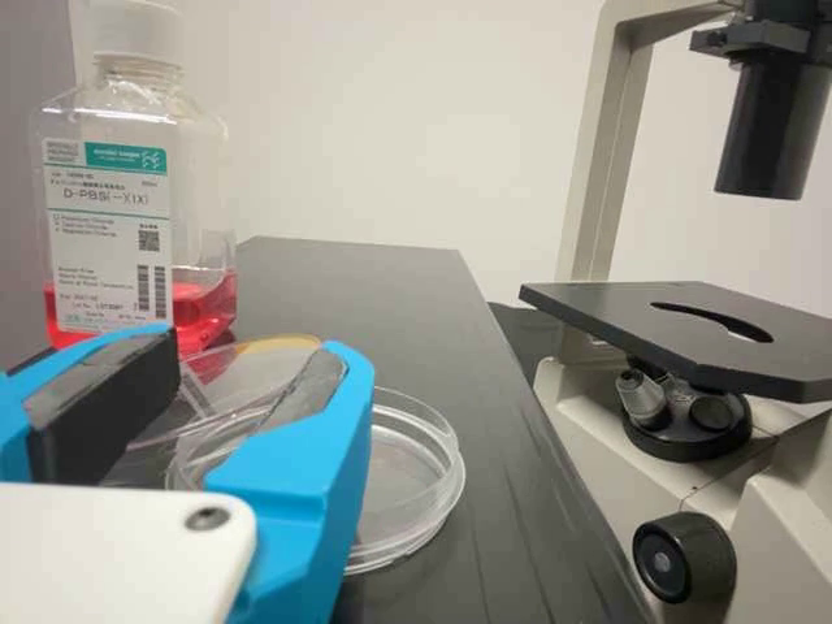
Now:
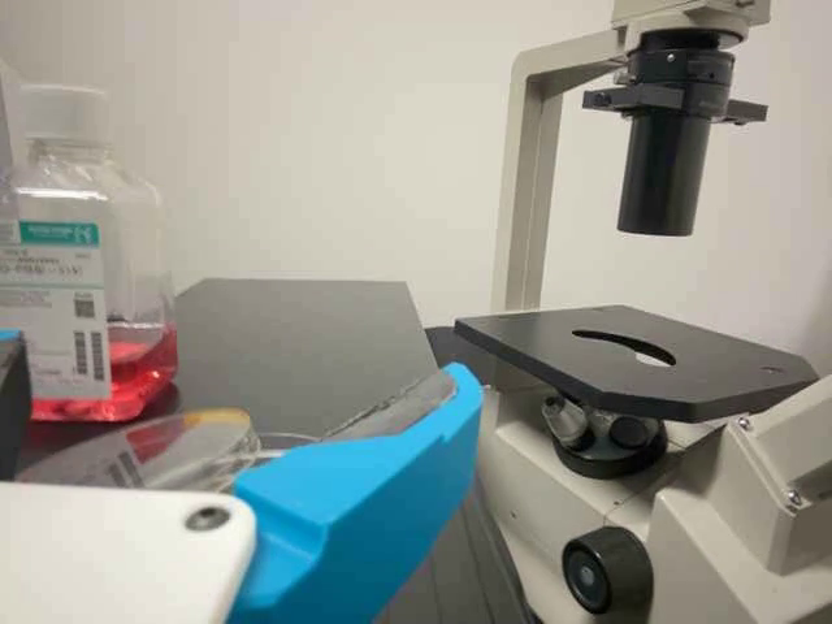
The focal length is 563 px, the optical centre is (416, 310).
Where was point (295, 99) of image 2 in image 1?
[351, 61]
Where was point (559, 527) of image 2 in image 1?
[631, 509]
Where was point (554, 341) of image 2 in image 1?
[630, 311]
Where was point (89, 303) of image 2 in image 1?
[153, 235]
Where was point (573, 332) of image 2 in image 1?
[652, 303]
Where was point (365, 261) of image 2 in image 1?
[413, 233]
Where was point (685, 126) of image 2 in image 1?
[805, 76]
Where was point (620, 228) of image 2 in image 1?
[718, 189]
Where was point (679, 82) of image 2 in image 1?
[804, 23]
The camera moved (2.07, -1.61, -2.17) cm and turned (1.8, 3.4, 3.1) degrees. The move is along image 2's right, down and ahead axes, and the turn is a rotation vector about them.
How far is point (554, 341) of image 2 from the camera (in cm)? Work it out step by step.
Match in image 1: (630, 311)
Lens distortion: small
With the camera's turn undone = (630, 311) rotated by (-1.8, -3.4, -3.1) degrees = (593, 318)
Disparity in x = 593 - 554 = 39 px
Pixels from centre = 593 - 416 = 177 px
Depth = (focal length × move right - pixels from centre × move ahead) / disparity = (563 × 2.07 - 177 × (-2.17)) / 39 = (1165.41 - (-384.09)) / 39 = 1549.5 / 39 = 39.7 cm
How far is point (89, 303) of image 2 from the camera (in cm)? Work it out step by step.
Match in image 1: (153, 235)
Lens distortion: small
With the camera's turn undone = (153, 235) rotated by (-1.8, -3.4, -3.1) degrees = (109, 267)
Disparity in y = 267 - 303 = -36 px
Pixels from centre = 267 - 310 = -43 px
Depth = (focal length × move down - pixels from centre × move ahead) / disparity = (563 × (-1.61) - (-43) × (-2.17)) / (-36) = (-906.43 - 93.31) / (-36) = -999.74 / (-36) = 27.8 cm
